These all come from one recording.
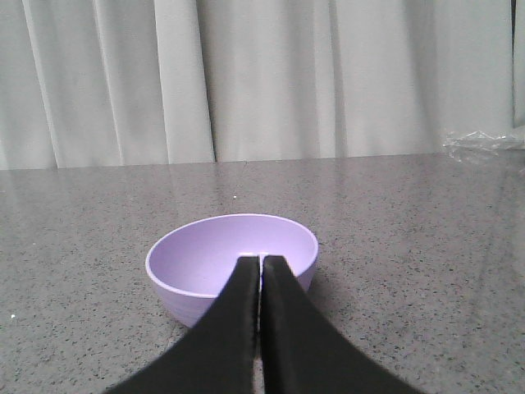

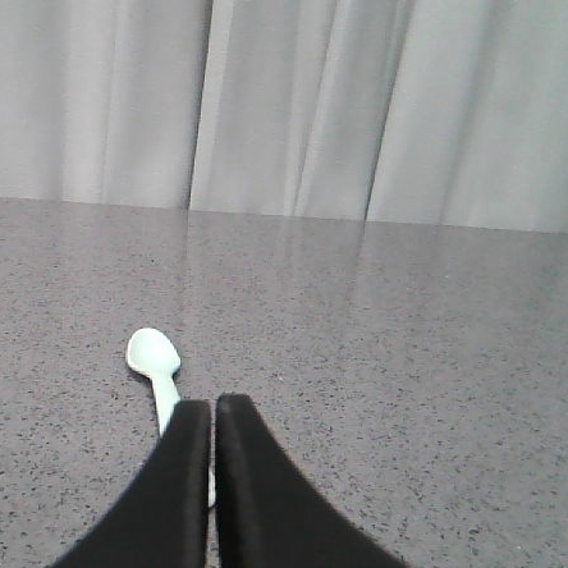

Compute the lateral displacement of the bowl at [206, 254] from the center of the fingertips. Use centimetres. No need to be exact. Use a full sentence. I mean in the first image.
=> I need to move sideways to line up with the bowl at [206, 254], and the move is 5cm to the left.
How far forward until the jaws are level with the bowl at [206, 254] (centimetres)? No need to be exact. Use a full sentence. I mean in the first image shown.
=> Measured along the approach axis, the fingertips are short of the bowl at [206, 254] by 22cm.
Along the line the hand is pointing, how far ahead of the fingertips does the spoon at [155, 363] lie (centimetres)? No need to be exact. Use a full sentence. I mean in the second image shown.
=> Only counting the approach direction, the spoon at [155, 363] is forward of the fingertip plane by 23cm.
